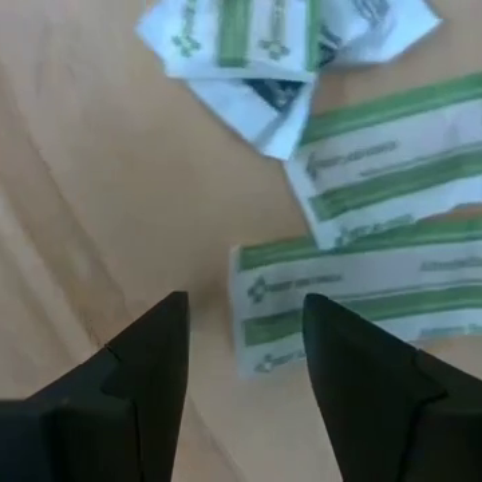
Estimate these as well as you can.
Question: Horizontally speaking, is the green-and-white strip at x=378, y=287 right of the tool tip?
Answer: Yes.

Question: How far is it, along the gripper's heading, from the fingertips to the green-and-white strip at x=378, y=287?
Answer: 0.011 m.

